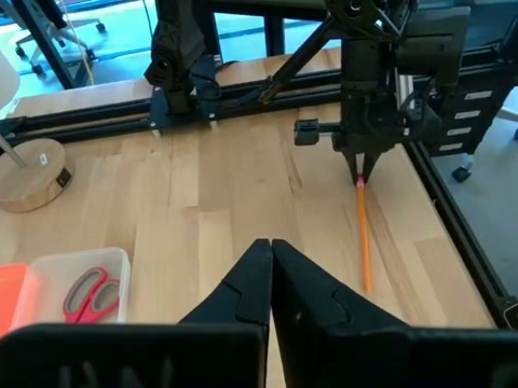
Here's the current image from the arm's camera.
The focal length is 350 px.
1. Suppose the lens faces north horizontally: is the red-handled scissors more to the east or west of the image centre?
A: west B: east
A
2. Suppose the picture is rotated 270 degrees clockwise. Is the red-handled scissors then in the bottom or top half?
A: bottom B: top
A
